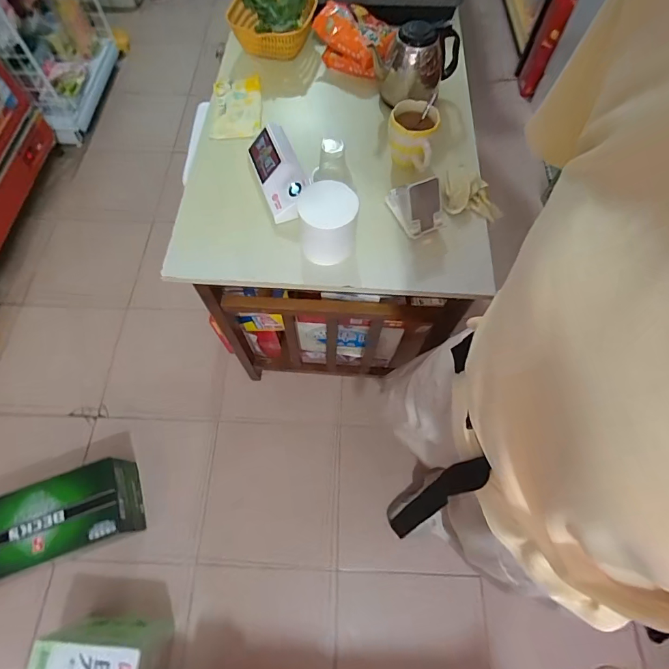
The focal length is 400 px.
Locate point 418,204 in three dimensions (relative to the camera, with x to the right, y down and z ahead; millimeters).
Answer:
(145, -228, 691)

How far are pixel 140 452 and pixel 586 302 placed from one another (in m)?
1.350

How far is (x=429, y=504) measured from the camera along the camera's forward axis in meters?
0.575

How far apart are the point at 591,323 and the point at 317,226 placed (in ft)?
1.625

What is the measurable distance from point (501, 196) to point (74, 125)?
2.062 metres

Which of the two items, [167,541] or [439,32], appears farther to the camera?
[167,541]

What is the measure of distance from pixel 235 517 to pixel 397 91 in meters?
1.208

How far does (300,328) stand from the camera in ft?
3.556

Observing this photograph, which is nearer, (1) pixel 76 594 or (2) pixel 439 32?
(2) pixel 439 32

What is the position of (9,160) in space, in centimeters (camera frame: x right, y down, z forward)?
(-133.4, -71.9, 159.5)

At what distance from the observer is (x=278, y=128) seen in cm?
85.9

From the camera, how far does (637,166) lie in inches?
8.44

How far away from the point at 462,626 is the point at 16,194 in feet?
7.396

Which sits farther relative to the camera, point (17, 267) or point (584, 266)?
point (17, 267)

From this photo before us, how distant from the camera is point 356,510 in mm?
1258

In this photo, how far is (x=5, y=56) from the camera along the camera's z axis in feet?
4.933

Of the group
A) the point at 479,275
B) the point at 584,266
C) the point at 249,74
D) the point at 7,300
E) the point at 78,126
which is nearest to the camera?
the point at 584,266

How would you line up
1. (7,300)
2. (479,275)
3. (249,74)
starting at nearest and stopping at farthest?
(479,275), (249,74), (7,300)

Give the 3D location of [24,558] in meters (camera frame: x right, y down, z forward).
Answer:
(-0.795, 0.568, 1.052)

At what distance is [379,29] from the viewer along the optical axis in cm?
88.7

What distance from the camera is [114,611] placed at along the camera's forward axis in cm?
115.5

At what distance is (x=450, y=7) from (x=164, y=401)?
4.862 feet

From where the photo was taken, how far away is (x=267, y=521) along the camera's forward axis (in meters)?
1.229
